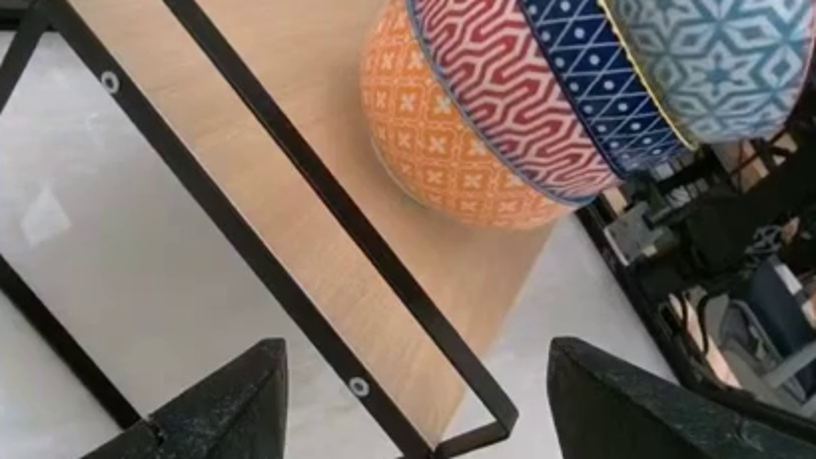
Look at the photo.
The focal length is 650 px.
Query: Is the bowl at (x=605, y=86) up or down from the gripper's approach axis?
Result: up
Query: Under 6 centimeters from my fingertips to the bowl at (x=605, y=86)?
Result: no
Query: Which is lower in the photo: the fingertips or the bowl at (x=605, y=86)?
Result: the fingertips
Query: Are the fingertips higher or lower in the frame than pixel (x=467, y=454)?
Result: higher
